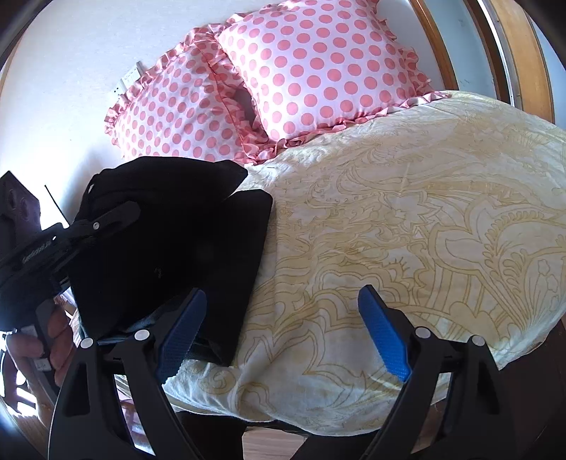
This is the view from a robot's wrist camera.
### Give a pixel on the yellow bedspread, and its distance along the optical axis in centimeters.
(407,230), 13.8 cm

